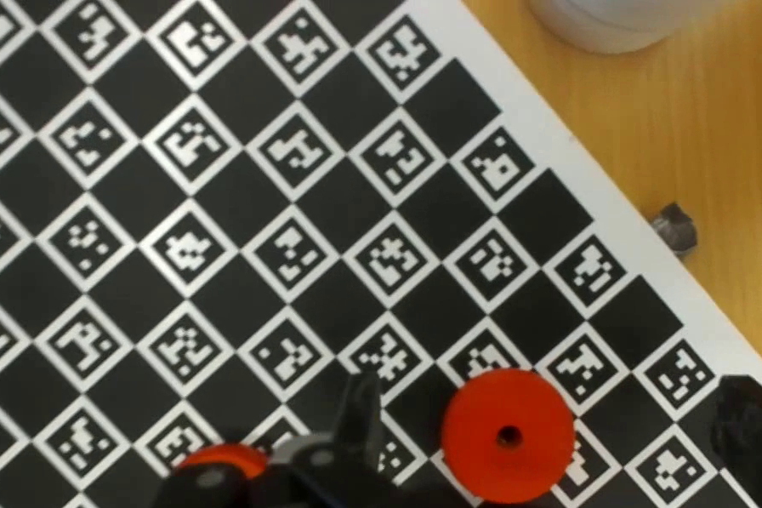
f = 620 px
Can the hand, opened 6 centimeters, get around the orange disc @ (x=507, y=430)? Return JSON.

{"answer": true}

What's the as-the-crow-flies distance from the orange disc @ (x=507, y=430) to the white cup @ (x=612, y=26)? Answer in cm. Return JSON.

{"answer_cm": 11.4}

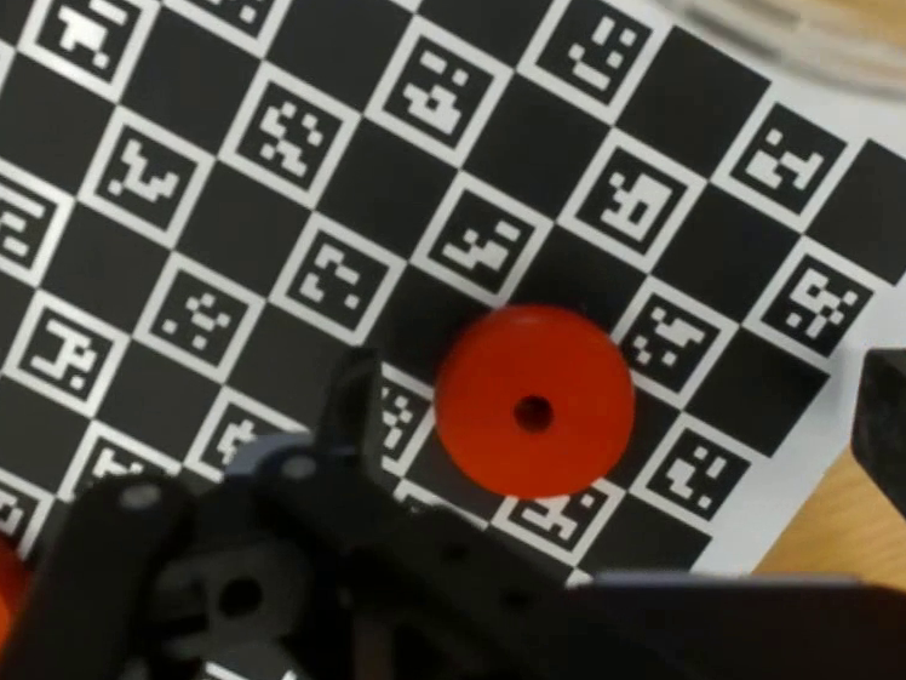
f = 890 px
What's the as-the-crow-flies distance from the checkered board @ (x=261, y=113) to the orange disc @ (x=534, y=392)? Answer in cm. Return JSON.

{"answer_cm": 7.0}

